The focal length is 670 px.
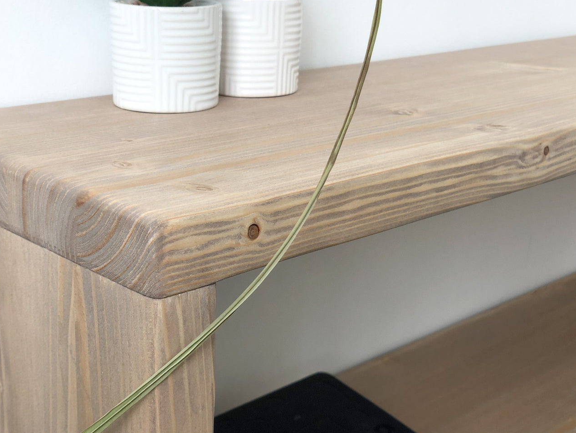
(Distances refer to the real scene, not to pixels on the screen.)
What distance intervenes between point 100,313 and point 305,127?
0.22m

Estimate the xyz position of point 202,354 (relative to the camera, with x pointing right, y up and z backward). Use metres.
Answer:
(-0.04, -0.07, -0.35)

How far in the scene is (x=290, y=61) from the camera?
2.01 ft

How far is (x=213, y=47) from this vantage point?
0.54 meters

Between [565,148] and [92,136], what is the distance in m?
0.35

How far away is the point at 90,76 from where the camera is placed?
618mm

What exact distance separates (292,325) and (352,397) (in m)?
0.12

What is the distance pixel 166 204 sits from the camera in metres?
0.33

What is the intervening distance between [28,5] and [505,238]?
0.88 m

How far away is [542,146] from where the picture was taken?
482 millimetres

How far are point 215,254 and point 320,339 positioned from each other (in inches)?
24.7

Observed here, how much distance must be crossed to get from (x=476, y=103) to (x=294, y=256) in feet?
0.97

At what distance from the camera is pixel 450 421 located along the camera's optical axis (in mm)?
880

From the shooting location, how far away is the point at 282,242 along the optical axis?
36cm

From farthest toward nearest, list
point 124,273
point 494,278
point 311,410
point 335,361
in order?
point 494,278 > point 335,361 > point 311,410 > point 124,273

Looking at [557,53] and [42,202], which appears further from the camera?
[557,53]

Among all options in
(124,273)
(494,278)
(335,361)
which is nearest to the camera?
(124,273)

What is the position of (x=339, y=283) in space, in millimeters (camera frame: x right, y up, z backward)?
(70, -92, -923)

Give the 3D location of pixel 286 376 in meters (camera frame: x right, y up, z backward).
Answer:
(0.00, -0.22, -0.91)

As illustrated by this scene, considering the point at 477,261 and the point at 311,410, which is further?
the point at 477,261

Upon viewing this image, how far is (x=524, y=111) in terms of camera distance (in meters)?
0.55

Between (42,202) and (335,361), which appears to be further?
(335,361)

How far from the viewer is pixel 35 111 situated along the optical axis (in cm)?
55
